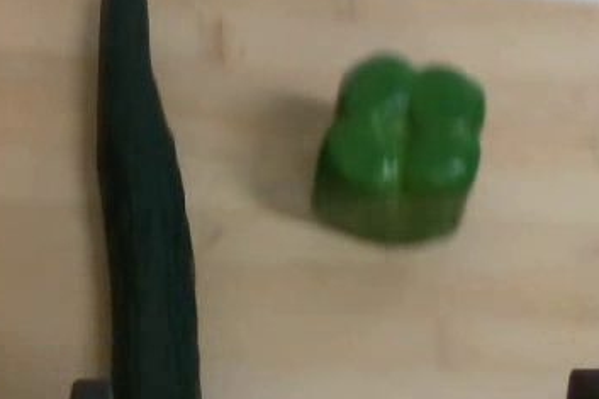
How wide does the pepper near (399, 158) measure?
Around 5.7 cm
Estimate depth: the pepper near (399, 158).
Around 38.4 cm
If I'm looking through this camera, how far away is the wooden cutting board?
Around 43.6 cm
